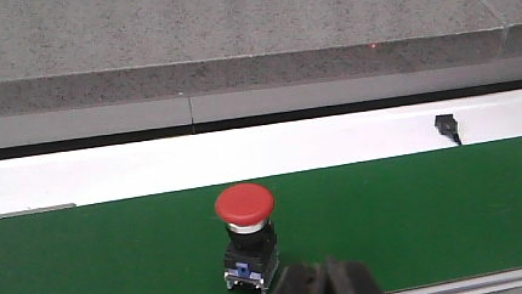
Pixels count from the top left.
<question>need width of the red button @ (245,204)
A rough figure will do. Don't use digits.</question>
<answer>Four centimetres</answer>
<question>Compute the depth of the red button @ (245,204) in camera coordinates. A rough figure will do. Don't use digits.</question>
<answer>Thirty-eight centimetres</answer>
